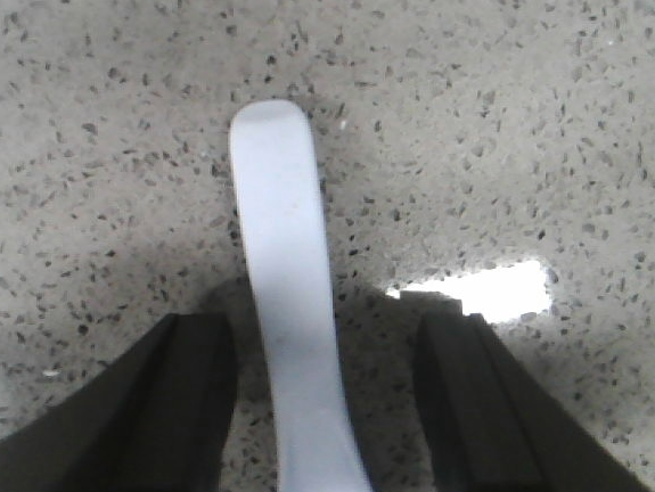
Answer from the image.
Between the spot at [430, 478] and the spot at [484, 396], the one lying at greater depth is the spot at [430, 478].
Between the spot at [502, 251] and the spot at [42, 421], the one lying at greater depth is the spot at [502, 251].
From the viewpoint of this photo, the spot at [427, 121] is 13.2 centimeters away.
